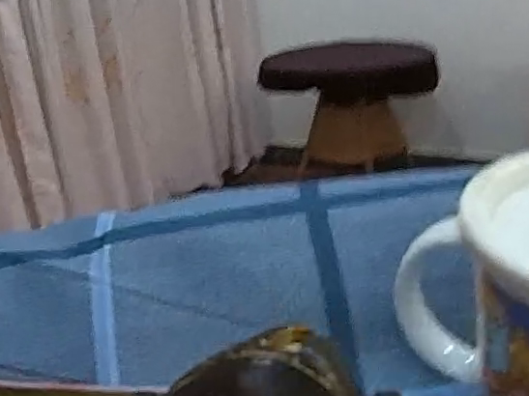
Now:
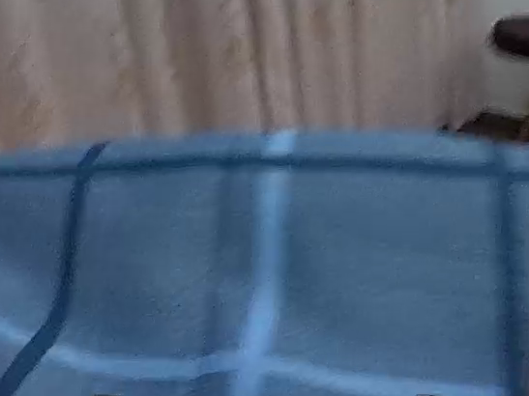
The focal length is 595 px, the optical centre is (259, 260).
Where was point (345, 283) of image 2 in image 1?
out of view
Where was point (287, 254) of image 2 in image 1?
out of view
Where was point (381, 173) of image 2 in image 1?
out of view
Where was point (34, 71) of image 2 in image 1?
out of view
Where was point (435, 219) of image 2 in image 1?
out of view
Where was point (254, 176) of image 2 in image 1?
out of view
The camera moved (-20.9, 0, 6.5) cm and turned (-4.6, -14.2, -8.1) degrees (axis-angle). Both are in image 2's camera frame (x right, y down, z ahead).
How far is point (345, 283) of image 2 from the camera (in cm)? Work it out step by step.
Same point in image 1: out of view, so can't triangulate
Depth by eye ≈ 24.8 cm
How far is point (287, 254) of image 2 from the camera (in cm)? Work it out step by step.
Same point in image 1: out of view, so can't triangulate
Depth by eye ≈ 25.9 cm
